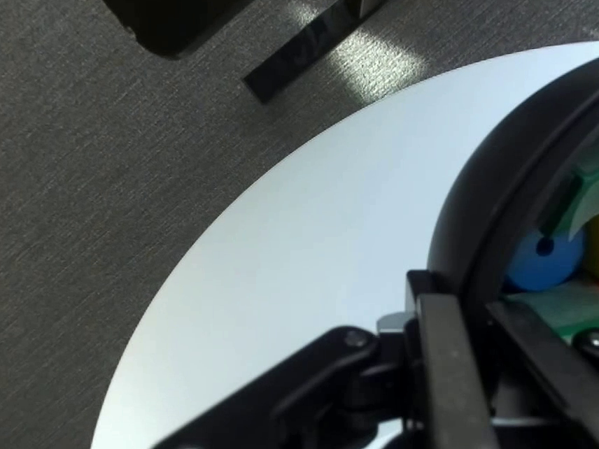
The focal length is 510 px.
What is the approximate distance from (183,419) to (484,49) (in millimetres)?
983

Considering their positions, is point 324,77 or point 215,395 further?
point 324,77

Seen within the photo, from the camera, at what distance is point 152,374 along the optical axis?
48.5cm

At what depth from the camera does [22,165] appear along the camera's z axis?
4.100 feet

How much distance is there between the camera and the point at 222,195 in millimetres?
1210

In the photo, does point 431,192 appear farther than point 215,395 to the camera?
No

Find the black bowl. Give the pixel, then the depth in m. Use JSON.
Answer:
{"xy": [485, 182], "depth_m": 0.136}

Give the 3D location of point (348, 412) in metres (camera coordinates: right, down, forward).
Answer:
(0.011, 0.043, 0.117)

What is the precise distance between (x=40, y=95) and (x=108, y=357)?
63.3 cm

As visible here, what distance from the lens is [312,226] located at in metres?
0.451

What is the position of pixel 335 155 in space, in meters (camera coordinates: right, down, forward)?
(0.031, -0.059, 0.439)

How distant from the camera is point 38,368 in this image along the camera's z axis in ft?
4.373

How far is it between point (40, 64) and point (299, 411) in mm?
1305

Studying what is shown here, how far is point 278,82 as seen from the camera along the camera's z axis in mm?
1105

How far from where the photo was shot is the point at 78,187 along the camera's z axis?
49.11 inches

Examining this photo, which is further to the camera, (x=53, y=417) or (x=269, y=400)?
(x=53, y=417)

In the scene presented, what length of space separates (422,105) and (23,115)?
42.80 inches

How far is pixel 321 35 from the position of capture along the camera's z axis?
107.6 cm
